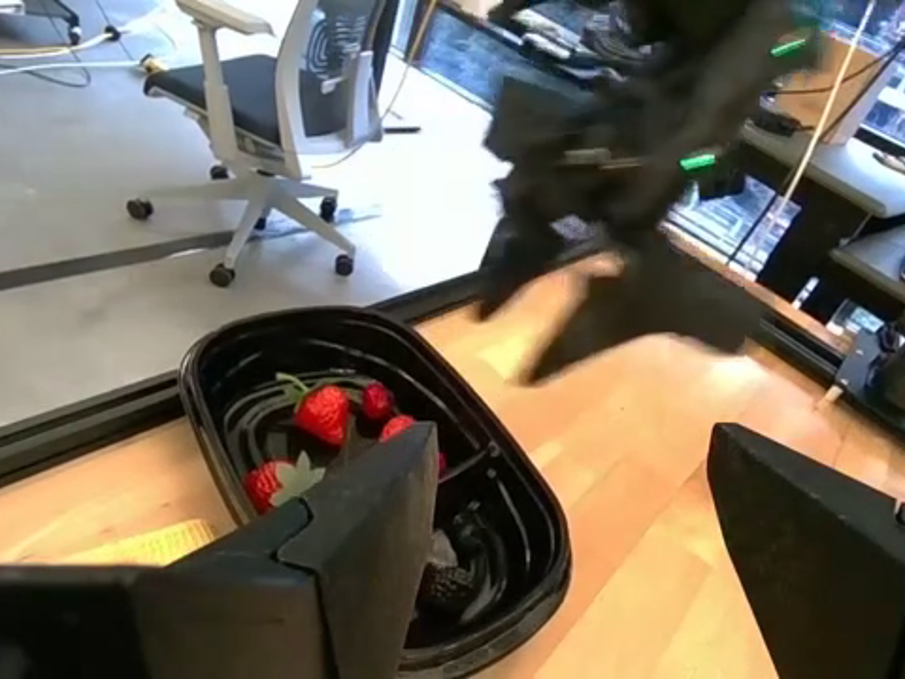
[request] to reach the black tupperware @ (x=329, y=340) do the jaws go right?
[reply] No
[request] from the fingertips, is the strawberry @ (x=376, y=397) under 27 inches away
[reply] Yes
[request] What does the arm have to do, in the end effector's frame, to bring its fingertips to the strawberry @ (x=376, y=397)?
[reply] Left: 3.8 inches; down: 4.3 inches; forward: 10.2 inches
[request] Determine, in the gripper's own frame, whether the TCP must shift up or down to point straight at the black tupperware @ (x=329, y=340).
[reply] Down
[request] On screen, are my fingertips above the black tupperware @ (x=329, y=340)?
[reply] No
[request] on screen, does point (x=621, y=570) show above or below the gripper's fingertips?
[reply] Below
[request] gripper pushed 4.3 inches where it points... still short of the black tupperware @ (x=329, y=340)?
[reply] Yes
